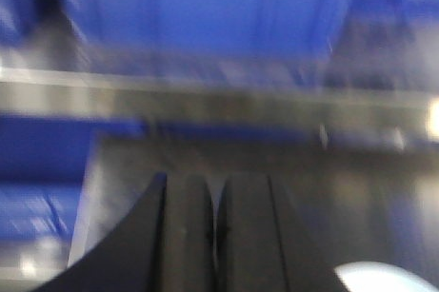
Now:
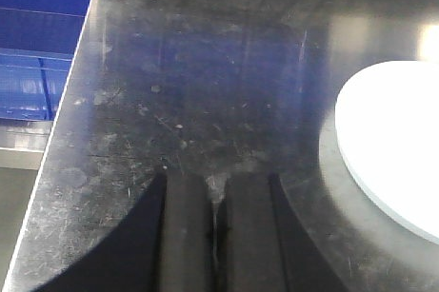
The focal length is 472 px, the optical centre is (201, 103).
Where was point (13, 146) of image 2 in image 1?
[26, 267]
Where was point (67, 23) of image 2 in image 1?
[73, 125]
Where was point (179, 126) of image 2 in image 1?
out of view
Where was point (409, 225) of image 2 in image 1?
out of view
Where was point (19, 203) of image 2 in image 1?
hidden
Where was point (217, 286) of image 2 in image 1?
on the gripper
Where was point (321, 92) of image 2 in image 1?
out of view
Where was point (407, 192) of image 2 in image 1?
out of view
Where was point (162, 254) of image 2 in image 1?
on the gripper
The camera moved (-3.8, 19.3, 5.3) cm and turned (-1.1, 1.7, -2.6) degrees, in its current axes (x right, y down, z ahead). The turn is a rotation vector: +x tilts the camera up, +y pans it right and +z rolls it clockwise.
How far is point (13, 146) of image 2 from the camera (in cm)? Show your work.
Same point in image 1: (26, 267)
Lens distortion: small
With the camera's turn undone = (26, 267) rotated by (1.1, -1.7, 2.6) degrees = (4, 250)
Shift in y = 250 - 146 = 104 px
Pixels from centre = 250 - 103 = 147 px
Depth = (focal length × move down - pixels from centre × move ahead) / shift = (472 × 19.3 - 147 × 5.3) / 104 = (9109.6 - 779.1) / 104 = 8330.5 / 104 = 80.1 cm
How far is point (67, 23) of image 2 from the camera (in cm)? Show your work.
Same point in image 1: (73, 125)
Lens distortion: small
With the camera's turn undone = (73, 125) rotated by (1.1, -1.7, 2.6) degrees = (57, 110)
Shift in y = 110 - 23 = 87 px
Pixels from centre = 110 - 103 = 7 px
Depth = (focal length × move down - pixels from centre × move ahead) / shift = (472 × 19.3 - 7 × 5.3) / 87 = (9109.6 - 37.1) / 87 = 9072.5 / 87 = 104.3 cm
